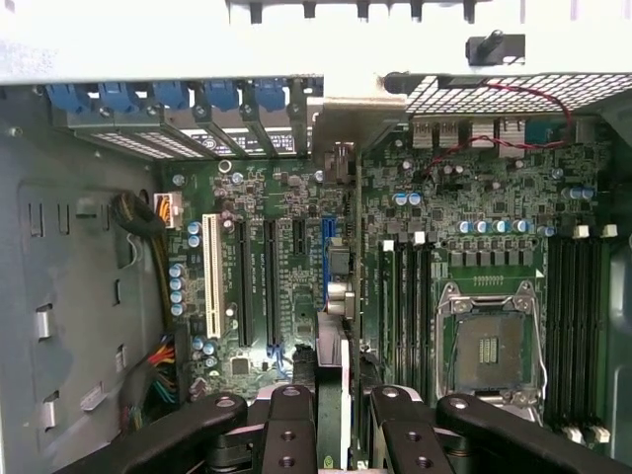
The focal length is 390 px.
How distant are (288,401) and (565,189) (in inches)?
10.59

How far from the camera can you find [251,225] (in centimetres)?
27.7

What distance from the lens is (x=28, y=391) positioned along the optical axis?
15.0cm

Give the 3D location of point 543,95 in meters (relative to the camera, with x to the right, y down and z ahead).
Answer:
(0.096, -0.062, 0.162)

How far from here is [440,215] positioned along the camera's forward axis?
27.7 centimetres

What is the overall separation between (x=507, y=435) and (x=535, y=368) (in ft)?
0.784

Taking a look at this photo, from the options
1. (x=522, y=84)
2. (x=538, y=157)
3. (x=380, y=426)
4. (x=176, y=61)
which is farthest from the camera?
(x=538, y=157)

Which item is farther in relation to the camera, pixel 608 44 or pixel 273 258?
pixel 273 258

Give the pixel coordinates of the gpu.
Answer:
(336, 326)

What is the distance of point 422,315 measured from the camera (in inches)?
11.04

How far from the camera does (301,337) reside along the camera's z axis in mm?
281

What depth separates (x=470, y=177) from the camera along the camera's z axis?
27.6 centimetres

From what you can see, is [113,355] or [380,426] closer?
[380,426]

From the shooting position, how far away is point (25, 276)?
15.0cm

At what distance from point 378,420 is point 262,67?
108 millimetres

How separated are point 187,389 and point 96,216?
0.454 feet

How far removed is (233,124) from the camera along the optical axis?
177 mm

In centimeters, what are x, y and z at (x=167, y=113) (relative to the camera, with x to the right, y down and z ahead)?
(-6.4, -5.6, 16.8)

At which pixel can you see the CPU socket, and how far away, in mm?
[490, 347], 284 mm
